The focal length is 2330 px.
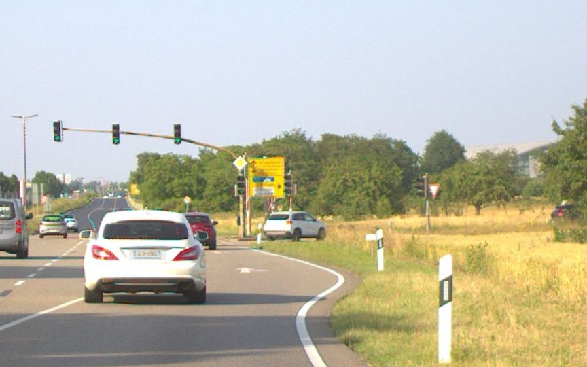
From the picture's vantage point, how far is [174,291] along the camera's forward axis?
34.2 metres

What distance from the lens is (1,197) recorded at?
231ft

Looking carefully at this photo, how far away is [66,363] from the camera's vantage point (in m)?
22.2

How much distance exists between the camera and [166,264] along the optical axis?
112ft

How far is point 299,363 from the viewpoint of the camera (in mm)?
22604

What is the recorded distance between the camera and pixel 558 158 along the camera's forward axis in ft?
236
